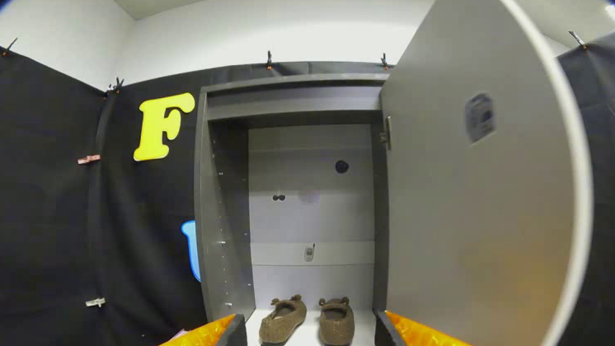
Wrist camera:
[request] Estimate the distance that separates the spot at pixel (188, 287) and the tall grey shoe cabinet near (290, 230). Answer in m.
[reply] I'd say 0.52 m.
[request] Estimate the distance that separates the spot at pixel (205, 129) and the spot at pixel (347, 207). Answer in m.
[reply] I'd say 0.42 m.
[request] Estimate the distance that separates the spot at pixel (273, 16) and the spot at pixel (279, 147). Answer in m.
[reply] I'd say 0.87 m.
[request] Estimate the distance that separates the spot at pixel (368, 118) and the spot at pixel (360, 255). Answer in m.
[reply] I'd say 0.41 m.
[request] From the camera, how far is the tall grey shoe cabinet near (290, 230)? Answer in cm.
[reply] Around 71 cm.
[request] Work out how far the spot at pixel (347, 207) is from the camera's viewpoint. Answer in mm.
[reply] The camera is 710 mm from the spot at pixel (347, 207).
